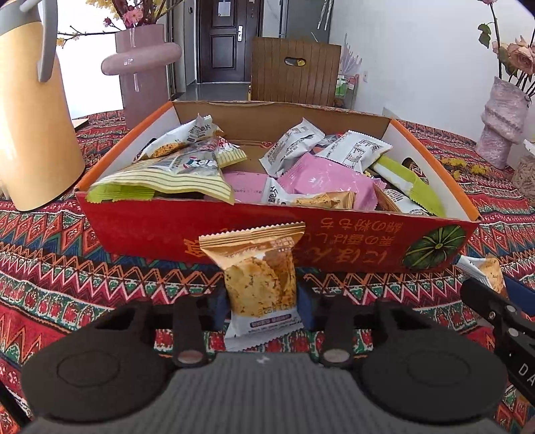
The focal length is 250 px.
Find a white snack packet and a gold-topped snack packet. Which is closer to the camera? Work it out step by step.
White snack packet: pixel (300, 139), depth ~ 26.7 cm
Gold-topped snack packet: pixel (255, 259), depth ~ 13.2 cm
Comparison: 13.2 < 26.7
Closer: gold-topped snack packet
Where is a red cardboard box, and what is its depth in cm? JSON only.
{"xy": [162, 228], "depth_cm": 16.2}
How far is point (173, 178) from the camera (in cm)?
14.3
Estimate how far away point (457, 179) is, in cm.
34.2
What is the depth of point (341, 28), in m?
1.83
